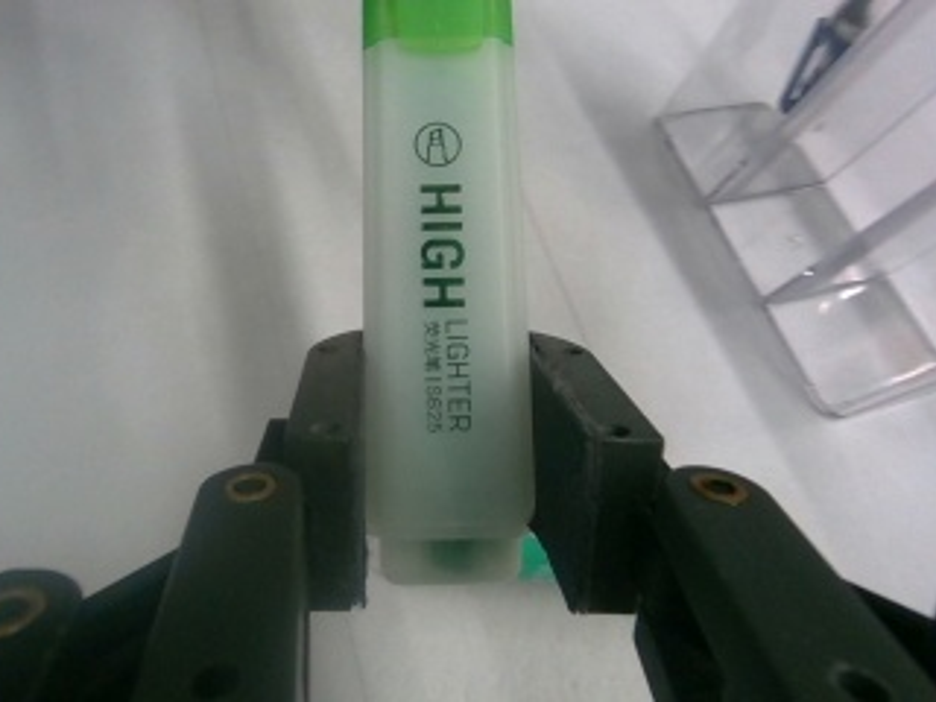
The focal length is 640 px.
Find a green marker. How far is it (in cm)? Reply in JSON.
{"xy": [446, 381], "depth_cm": 8.4}
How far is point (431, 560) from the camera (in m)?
0.09
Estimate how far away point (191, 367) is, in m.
0.17
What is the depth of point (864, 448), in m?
0.20
